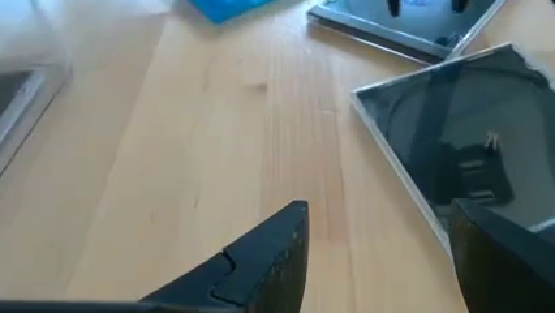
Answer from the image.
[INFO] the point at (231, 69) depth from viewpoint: 32.0 cm.
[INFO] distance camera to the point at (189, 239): 22.9 cm.
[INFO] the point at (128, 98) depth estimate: 31.5 cm.
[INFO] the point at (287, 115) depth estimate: 27.9 cm.
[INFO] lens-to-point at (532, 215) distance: 19.9 cm.
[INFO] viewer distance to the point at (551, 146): 22.4 cm.
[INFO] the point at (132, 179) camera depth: 26.4 cm.
